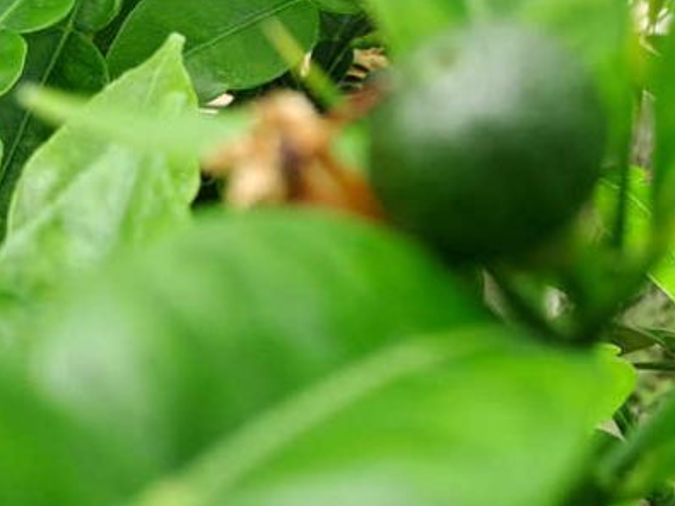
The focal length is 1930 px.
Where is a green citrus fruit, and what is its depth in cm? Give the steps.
Location: (487, 141)
Endpoints: (400, 224), (575, 57)
Span in pixels = √((575 - 400)² + (224 - 57)²) = 242 px
True span ≈ 2.5 cm
Distance = focal length · true span / span in pixels = 1930 · 2.5 / 242 = 19.9 cm
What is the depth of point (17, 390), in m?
0.180
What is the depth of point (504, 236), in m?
0.206
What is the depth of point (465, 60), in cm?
20.2
